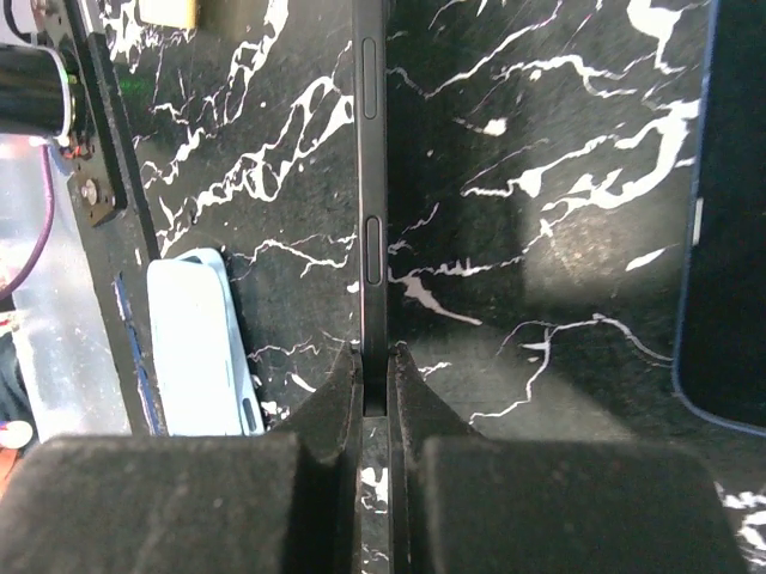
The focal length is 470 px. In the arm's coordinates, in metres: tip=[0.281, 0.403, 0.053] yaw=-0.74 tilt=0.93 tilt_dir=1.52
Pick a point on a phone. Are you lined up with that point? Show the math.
Phone: at (719, 370)
Going straight down, the gripper lands at: (440, 330)
Gap right in the picture ≈ 0.087 m
Gap up in the picture ≈ 0.007 m (measured in the arm's xy plane; from this camera angle, the point appears below the landing spot)
Picture right, in the arm's axes = (cos(yaw), sin(yaw)) = (cos(-0.74), sin(-0.74)) = (0.738, -0.674)
Picture up, in the arm's axes = (-sin(yaw), cos(yaw)) = (0.674, 0.738)
Move = gap right * picture right + gap up * picture up = 0.087 * (0.738, -0.674) + 0.007 * (0.674, 0.738) = (0.069, -0.053) m
New position = tip + move = (0.281, 0.403) + (0.069, -0.053) = (0.350, 0.350) m
Distance to move = sqrt(0.069^2 + (-0.053)^2) = 0.087 m
Lined up (within 0.02 m)? 0.087 >= 0.02, so no
